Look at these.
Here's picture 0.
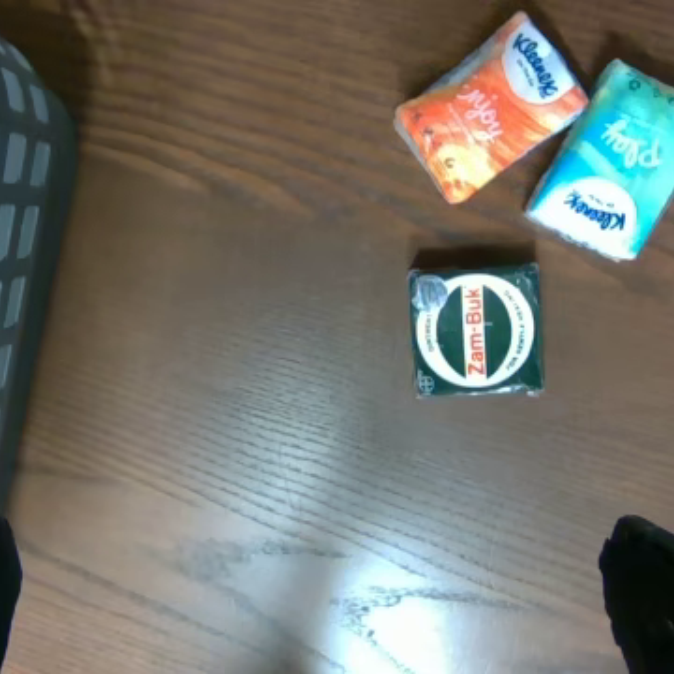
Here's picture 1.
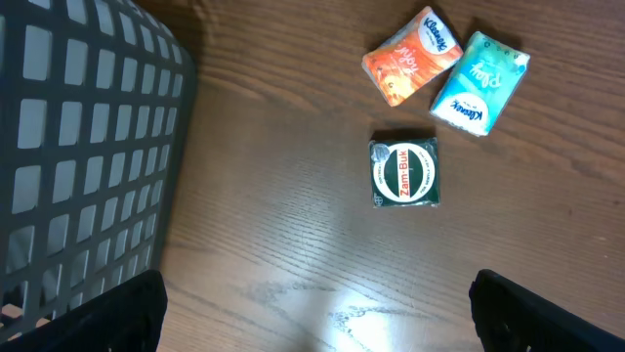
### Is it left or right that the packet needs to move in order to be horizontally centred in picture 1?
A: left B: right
A: left

